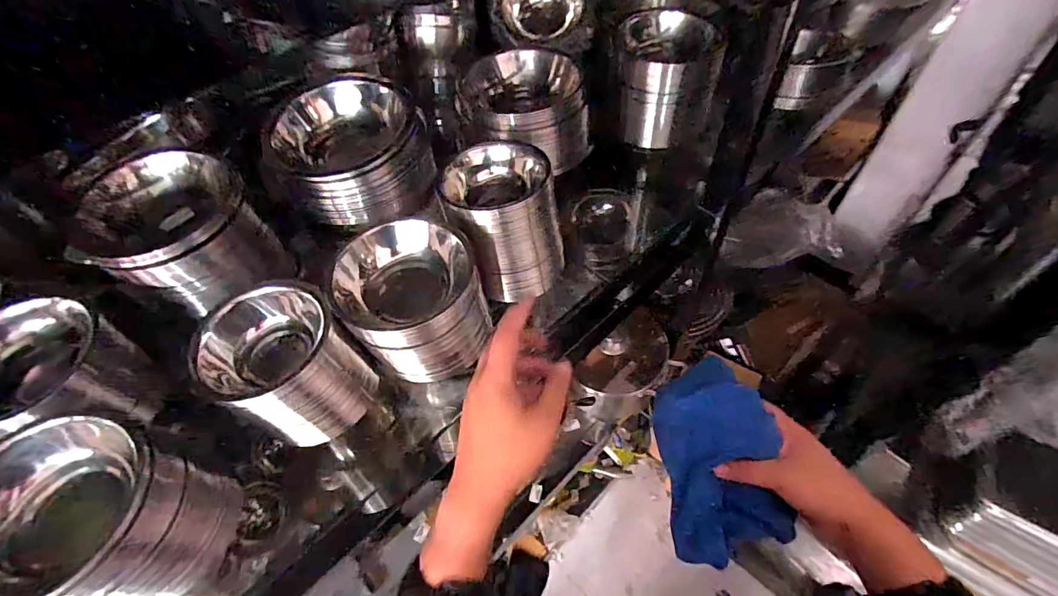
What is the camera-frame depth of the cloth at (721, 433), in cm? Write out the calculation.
Edge pixels: (691, 366), (729, 563)
Actual size across the line of sight ≈ 18.1 cm
Size in the image = √((729 − 691)² + (563 − 366)²) = 201 px
Focal length ≈ 470 px
Distance = focal length × actual size / size in the image = 470 × 18.1 / 201 = 42.3 cm
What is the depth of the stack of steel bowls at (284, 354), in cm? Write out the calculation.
Edge pixels: (228, 300), (331, 442)
Actual size across the line of sight ≈ 16.6 cm
Size in the image = √((331 − 228)² + (442 − 300)²) = 175 px
Distance = focal length × actual size / size in the image = 470 × 16.6 / 175 = 44.6 cm
